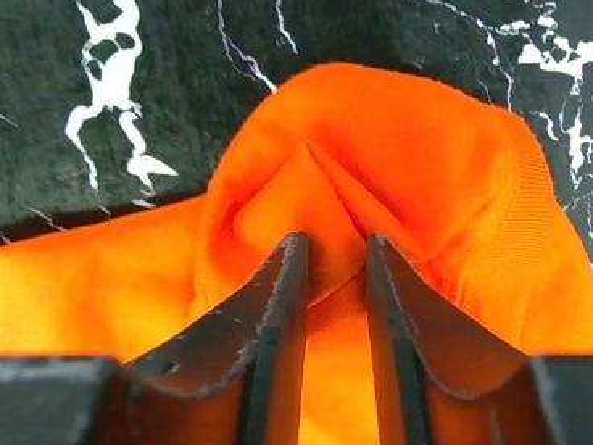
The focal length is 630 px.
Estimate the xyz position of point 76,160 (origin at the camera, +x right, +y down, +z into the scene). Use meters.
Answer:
(-0.063, -0.018, 0.185)

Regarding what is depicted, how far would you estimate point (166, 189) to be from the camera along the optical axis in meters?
0.187

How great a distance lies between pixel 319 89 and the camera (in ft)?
0.525

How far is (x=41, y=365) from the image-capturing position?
0.119 feet

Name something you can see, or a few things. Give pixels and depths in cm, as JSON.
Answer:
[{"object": "orange cloth", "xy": [384, 147], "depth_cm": 15.7}]

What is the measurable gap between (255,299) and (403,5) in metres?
0.108

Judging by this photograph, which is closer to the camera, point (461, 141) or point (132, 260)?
point (461, 141)

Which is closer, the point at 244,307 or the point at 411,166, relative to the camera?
the point at 244,307

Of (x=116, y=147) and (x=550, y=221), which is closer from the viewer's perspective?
(x=550, y=221)

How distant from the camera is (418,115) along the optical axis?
6.15 inches

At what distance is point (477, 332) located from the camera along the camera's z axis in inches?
3.45

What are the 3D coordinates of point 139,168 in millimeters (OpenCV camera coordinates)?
(-45, -16, 185)

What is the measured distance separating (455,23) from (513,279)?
0.242ft

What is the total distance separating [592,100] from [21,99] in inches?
6.51

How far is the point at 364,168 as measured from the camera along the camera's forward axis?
6.20 inches

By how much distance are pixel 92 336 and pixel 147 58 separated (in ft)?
0.257

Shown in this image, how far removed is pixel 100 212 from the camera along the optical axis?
189 mm

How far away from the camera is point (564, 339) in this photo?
173mm
